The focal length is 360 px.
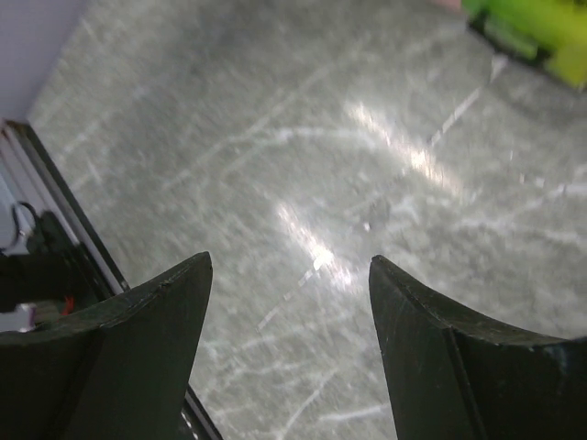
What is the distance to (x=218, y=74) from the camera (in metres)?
0.39

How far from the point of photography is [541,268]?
9.90 inches

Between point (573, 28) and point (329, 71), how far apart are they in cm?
19.1

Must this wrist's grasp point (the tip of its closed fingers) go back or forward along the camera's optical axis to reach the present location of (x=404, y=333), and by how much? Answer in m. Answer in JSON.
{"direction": "back", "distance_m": 0.054}

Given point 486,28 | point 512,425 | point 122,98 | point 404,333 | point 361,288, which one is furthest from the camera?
point 122,98

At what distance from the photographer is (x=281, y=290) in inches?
13.44

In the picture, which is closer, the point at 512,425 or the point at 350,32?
the point at 512,425

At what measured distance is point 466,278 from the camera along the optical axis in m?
0.27

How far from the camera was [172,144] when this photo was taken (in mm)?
416

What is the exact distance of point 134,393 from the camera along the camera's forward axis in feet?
0.27

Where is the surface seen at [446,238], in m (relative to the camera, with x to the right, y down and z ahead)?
(0.114, 0.016, 0.281)

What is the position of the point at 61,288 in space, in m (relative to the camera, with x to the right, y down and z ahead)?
(-0.300, 0.088, 0.449)

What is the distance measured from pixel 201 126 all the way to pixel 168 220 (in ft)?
0.37

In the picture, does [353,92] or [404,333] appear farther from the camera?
[353,92]

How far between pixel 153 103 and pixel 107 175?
11.5 centimetres

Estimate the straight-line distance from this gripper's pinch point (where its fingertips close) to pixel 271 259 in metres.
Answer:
0.20

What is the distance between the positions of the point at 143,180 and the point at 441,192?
1.109 feet

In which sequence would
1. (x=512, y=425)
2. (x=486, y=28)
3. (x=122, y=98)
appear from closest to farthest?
(x=512, y=425) < (x=486, y=28) < (x=122, y=98)

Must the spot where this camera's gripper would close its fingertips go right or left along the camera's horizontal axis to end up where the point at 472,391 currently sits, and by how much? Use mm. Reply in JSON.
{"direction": "right", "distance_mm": 33}

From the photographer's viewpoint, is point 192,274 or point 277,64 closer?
point 192,274

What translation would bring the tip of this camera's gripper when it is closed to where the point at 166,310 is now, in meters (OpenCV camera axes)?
(-0.032, 0.007, -0.048)

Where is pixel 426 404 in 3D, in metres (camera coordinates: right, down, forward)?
(0.028, 0.041, 0.079)

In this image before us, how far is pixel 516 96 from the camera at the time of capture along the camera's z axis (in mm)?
265

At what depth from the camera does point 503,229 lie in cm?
26.3

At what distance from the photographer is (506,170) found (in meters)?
0.27

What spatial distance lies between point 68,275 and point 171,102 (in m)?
0.26

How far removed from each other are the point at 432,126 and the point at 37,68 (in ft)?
1.91
